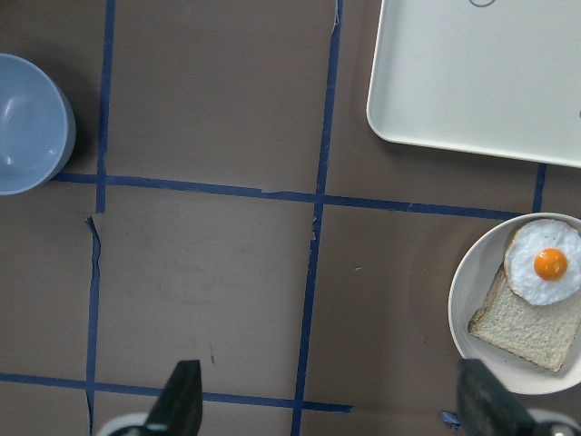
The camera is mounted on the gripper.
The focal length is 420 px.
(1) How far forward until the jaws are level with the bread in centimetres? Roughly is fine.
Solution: 29 cm or so.
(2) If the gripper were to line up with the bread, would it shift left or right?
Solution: The bread? right.
